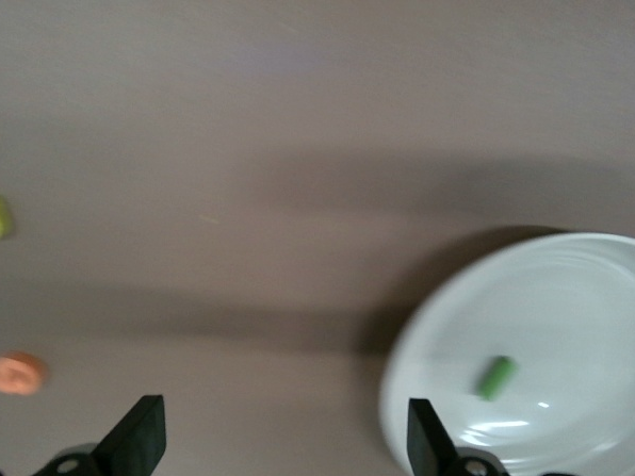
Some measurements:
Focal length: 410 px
Tell me the gap between the fingertips and the beige plate seen at (570, 351).
a) 0.051 metres
b) 0.101 metres
c) 0.200 metres
d) 0.026 metres
c
